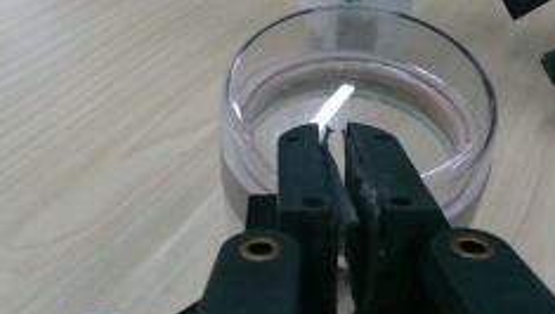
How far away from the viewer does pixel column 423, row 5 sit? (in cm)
39.4 centimetres or so.

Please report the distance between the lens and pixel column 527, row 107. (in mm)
308 millimetres.

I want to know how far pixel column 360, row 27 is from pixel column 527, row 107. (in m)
It comes to 0.188 metres.

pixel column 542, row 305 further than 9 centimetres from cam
no

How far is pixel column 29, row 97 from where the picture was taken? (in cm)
Looks like 30.1 centimetres.

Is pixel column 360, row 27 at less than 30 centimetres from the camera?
yes

